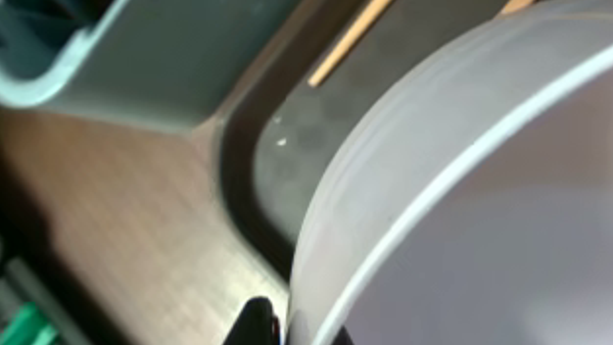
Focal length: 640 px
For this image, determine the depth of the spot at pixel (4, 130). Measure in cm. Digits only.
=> 32.8
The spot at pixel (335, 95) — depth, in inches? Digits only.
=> 10.6
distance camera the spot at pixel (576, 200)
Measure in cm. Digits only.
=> 13.8
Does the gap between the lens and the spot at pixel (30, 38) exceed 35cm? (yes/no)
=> no
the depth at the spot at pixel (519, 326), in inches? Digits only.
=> 5.6
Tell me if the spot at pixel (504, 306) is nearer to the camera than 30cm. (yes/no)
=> yes
